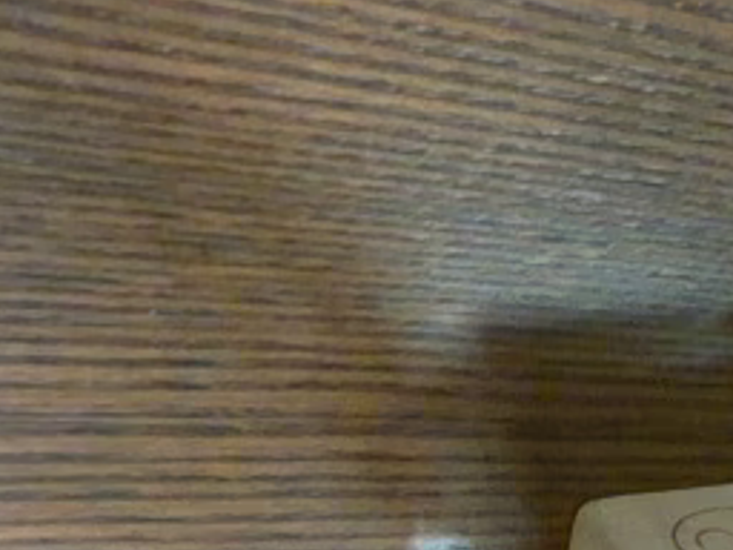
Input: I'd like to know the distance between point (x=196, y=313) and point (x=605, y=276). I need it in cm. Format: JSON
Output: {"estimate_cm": 4}
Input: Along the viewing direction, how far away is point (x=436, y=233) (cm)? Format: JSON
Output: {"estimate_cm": 9}
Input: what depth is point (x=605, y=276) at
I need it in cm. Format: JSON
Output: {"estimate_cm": 9}
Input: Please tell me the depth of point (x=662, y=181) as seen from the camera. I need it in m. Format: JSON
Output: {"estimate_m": 0.09}
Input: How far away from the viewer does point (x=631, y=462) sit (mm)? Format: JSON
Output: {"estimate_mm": 102}
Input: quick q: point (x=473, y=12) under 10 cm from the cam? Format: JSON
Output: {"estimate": true}
